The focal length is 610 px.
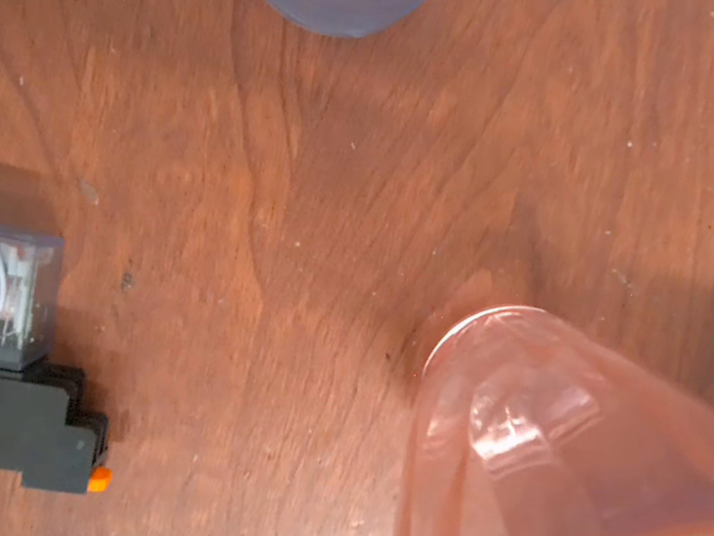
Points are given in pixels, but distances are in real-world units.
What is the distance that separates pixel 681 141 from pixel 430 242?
0.322 ft

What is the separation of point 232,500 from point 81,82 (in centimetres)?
13.2

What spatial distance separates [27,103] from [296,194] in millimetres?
81

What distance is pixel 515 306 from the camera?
0.214m

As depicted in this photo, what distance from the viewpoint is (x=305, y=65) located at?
19.8 cm

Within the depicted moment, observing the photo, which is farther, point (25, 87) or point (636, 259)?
point (636, 259)

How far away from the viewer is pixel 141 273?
0.197 m

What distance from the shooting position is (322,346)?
207 mm

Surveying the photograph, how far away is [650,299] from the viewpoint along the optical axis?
221 mm

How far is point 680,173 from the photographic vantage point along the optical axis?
0.217m

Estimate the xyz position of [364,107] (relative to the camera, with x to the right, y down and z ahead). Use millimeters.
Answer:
(3, -47, 201)

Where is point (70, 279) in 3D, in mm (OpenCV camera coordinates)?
(-88, 4, 195)

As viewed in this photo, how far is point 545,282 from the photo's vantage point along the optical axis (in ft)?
0.705

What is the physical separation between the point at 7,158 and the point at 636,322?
0.214 meters

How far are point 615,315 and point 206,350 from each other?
0.145 m

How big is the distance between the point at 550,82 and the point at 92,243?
156 millimetres

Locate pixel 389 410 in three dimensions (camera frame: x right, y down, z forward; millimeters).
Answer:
(12, 47, 212)

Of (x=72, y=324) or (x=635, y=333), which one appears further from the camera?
(x=635, y=333)

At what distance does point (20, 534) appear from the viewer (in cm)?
20.1

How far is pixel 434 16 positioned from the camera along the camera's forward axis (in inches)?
7.89
